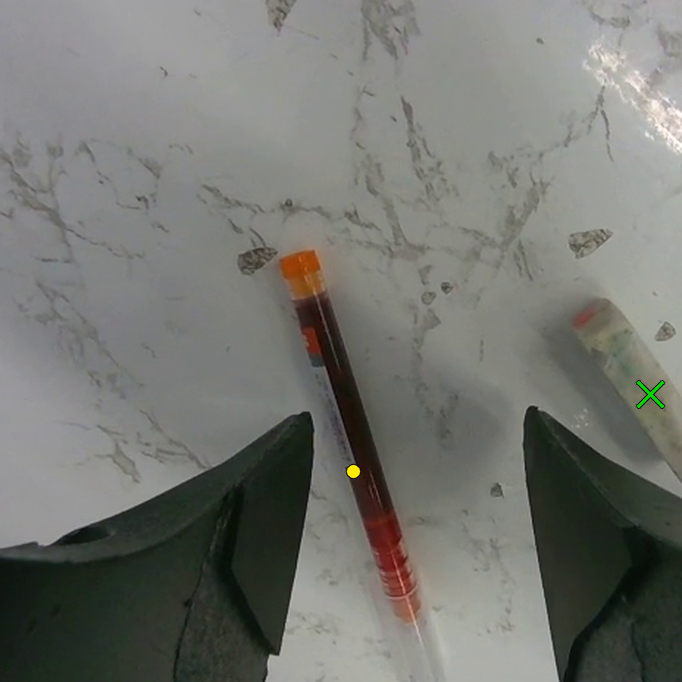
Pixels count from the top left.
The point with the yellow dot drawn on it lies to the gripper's left.
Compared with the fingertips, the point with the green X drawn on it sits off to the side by 5.7 centimeters to the right.
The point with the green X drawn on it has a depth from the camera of 14.0 centimeters.
